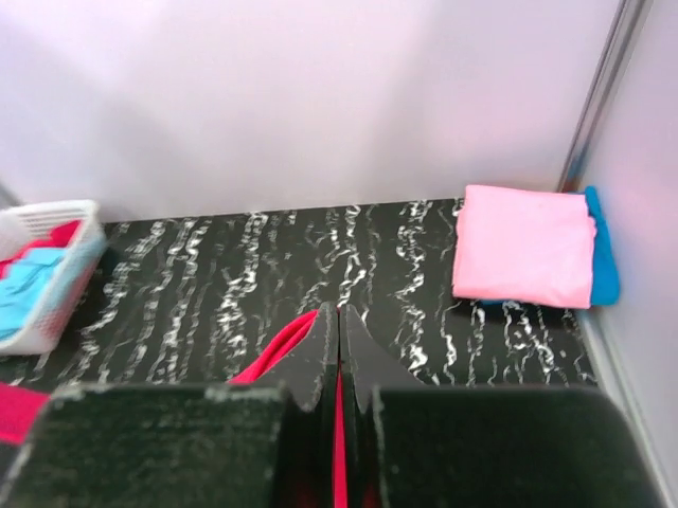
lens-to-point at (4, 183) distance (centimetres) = 90
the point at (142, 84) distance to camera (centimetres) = 69
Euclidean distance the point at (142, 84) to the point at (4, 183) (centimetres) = 47
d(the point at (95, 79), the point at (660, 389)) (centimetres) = 97
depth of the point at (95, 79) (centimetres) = 69
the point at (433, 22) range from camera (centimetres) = 60
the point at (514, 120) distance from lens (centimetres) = 72
